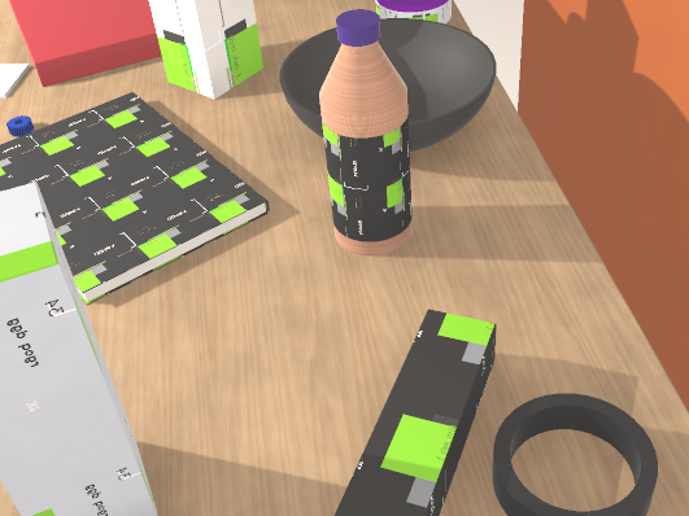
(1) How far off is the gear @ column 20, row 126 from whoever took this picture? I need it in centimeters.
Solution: Roughly 87.4 cm from the viewpoint.
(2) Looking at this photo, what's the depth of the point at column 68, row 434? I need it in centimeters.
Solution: Maybe 45.7 cm.
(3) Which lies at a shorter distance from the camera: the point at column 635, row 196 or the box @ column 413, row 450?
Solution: Looks like the box @ column 413, row 450.
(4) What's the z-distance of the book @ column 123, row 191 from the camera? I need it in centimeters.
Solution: Its depth is about 77.3 cm.
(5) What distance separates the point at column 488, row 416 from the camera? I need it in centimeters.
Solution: The point at column 488, row 416 sits about 57.2 cm away.
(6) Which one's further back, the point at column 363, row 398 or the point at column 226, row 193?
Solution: It's the point at column 226, row 193.
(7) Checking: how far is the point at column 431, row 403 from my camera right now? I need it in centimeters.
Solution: Roughly 53.5 cm from the viewpoint.
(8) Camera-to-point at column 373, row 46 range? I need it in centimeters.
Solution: It's about 60.7 cm away.
